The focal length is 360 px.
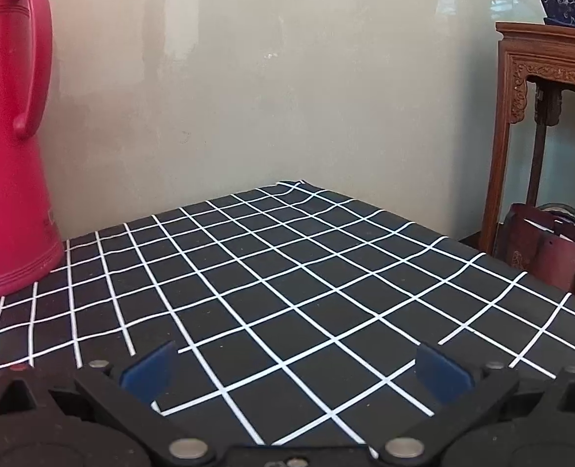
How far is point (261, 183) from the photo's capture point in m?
0.56

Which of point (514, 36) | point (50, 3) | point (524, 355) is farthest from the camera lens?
point (514, 36)

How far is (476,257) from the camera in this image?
1.004ft

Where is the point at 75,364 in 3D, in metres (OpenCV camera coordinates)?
(-0.141, 0.084, 0.202)

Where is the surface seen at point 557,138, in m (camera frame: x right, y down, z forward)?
(0.797, -0.300, 0.848)

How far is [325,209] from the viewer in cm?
44.0

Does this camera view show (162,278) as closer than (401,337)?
No

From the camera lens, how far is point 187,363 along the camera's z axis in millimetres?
209

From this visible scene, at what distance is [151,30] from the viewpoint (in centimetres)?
40.0

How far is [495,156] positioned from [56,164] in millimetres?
820

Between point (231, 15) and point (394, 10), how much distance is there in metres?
0.34

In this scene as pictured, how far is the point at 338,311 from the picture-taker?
252 mm

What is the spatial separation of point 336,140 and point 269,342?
0.46m

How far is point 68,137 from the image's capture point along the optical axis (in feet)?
1.26

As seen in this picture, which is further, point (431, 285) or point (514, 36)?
point (514, 36)

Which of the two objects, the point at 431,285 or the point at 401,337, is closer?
the point at 401,337

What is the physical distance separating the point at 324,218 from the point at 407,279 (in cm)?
15.0

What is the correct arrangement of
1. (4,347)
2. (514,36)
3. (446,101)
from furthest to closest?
1. (446,101)
2. (514,36)
3. (4,347)

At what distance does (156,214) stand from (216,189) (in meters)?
0.10

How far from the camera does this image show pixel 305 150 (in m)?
0.59

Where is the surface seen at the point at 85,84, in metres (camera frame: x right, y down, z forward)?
(-0.249, -0.187, 0.378)

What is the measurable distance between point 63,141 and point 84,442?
0.44 meters

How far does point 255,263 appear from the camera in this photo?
0.33 m
